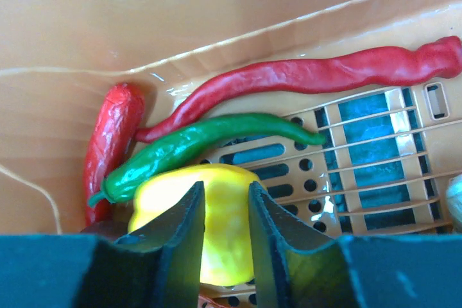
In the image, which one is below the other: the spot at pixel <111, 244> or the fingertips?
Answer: the spot at pixel <111, 244>
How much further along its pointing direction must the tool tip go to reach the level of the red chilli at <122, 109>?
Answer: 6.7cm
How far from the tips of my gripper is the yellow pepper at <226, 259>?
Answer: 3.7cm
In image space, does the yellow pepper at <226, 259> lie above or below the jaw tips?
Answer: below
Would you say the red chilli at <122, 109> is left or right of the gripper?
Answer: left
